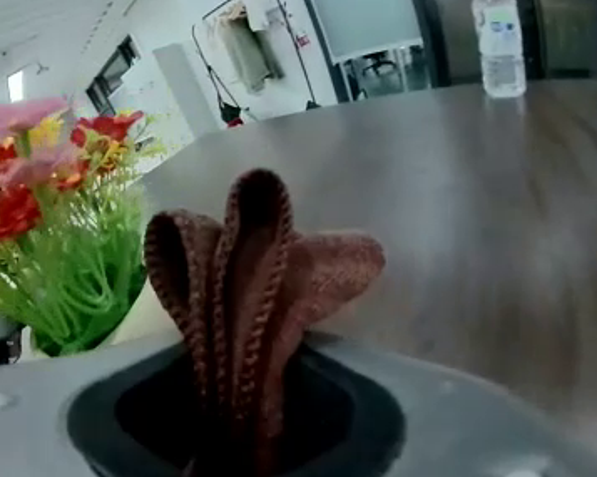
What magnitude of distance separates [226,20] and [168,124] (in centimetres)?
172.0

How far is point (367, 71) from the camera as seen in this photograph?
7.217 ft

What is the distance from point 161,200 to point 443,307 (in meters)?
0.473

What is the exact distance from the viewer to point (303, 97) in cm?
218.2

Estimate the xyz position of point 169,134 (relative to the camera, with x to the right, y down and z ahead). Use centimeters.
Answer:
(-169.6, -137.8, 289.0)

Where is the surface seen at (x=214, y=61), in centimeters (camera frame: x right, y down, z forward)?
(-76.8, -175.1, 202.5)

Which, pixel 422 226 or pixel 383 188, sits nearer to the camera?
pixel 422 226

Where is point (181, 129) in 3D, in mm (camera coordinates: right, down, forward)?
(-1425, -1344, 2709)

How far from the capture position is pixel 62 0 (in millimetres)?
1230

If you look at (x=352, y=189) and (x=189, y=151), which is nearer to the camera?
(x=352, y=189)

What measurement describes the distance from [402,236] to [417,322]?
0.247 feet

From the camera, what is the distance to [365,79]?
2.284 m

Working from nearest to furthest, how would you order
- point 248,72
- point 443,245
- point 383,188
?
point 443,245
point 383,188
point 248,72

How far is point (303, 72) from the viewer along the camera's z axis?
200.1 centimetres

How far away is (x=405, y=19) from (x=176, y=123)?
2703 mm

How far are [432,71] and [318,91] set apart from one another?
104.2 centimetres

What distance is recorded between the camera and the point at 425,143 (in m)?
0.303

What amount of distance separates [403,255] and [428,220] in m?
0.044

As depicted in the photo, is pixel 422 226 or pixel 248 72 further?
pixel 248 72

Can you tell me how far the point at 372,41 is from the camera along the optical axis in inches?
74.39

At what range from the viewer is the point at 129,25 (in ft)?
7.251

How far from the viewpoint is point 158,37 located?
7.380 ft

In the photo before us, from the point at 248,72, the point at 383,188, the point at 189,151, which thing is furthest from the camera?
the point at 248,72
